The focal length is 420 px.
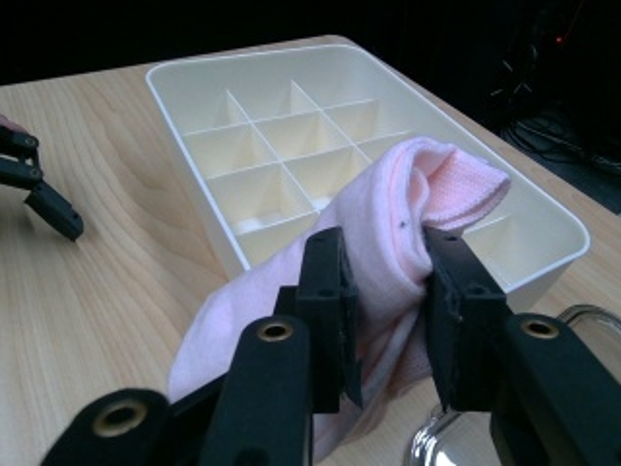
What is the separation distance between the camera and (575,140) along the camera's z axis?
1699 millimetres

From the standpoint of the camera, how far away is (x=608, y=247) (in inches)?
13.58

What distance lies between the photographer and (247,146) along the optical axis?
0.357 metres

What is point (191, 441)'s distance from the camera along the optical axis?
0.206 ft

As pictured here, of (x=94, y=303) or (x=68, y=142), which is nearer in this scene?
(x=94, y=303)

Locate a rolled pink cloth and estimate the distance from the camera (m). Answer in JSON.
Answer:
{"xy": [420, 195], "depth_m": 0.097}

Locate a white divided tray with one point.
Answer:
(175, 107)

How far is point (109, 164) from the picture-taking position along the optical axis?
1.230 feet

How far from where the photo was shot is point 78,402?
0.233 m

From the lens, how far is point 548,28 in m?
1.611

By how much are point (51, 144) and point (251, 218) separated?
0.201 metres

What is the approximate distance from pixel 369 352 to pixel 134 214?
0.285m

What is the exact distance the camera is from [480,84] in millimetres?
1410

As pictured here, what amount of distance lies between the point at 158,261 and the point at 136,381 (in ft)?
0.289

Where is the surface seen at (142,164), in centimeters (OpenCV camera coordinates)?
(-14.4, -6.0, 37.8)

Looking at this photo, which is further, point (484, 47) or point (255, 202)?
point (484, 47)

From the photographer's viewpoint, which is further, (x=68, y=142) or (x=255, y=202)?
(x=68, y=142)

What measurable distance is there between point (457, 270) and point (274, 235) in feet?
0.667

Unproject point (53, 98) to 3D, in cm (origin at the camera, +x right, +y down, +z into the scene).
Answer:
(-25.6, -13.5, 44.2)
